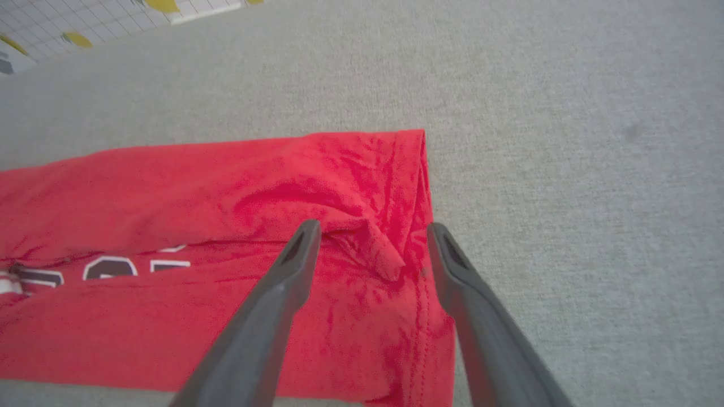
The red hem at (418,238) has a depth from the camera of 15.0 cm.
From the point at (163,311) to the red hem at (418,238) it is 15.1 cm.
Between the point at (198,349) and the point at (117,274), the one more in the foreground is the point at (198,349).
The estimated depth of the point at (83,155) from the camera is 22.9 cm.
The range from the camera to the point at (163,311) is 15.7 cm.
